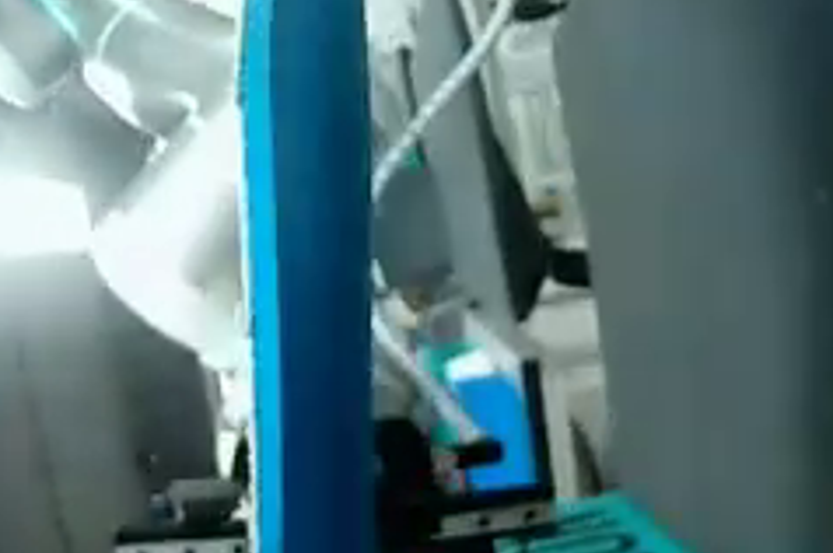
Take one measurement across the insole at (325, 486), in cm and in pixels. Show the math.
Physical span ≈ 1.3 cm
Opposite edges: (254, 488), (373, 485)
Apparent span = √((373 - 254)² + (488 - 485)²) = 119 px
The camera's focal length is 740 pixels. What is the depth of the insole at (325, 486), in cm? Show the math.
Distance = focal length · physical span / apparent span = 740 · 1.3 / 119 = 8.1 cm
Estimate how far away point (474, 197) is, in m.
1.445
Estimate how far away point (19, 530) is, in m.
3.700
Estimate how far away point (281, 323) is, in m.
0.076
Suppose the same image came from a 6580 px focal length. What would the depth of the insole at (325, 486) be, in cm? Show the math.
Distance = focal length · physical span / apparent span = 6580 · 1.3 / 119 = 71.9 cm
